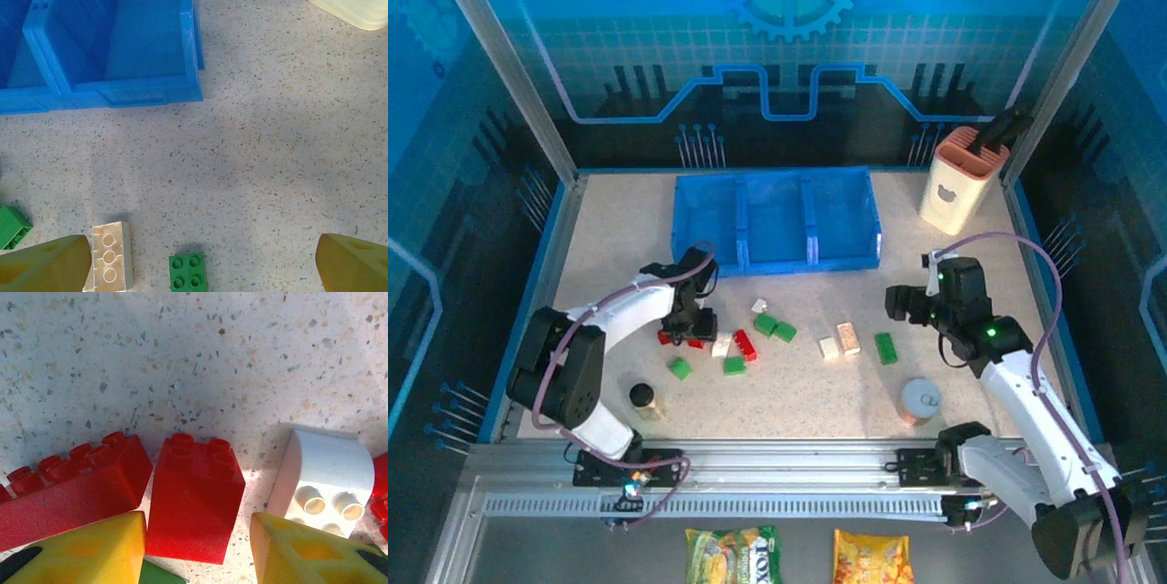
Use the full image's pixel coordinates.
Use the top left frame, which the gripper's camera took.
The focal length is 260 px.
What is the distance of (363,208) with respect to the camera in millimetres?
243

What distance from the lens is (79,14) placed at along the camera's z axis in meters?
0.302

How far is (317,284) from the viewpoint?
0.227 meters

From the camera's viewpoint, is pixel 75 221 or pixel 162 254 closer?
pixel 162 254

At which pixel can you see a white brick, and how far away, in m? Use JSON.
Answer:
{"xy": [110, 258], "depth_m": 0.246}

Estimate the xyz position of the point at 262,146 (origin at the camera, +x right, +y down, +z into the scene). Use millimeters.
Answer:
(76, 0, 284)

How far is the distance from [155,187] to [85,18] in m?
0.220

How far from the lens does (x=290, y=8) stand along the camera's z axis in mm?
349

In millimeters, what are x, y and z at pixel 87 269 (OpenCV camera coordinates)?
(-39, 45, 93)

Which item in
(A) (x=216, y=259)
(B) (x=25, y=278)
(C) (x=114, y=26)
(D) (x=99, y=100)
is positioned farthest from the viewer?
(C) (x=114, y=26)

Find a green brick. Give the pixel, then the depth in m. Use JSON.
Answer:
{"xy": [187, 280], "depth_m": 0.227}

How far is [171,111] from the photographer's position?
0.319 m

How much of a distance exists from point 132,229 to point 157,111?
0.142m

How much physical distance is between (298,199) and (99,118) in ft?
0.838

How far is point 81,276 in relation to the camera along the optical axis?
0.088 m

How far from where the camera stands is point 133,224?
274mm

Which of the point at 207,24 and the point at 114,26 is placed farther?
the point at 114,26

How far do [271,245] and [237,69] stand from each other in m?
0.210

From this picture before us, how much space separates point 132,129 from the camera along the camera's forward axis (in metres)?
0.318
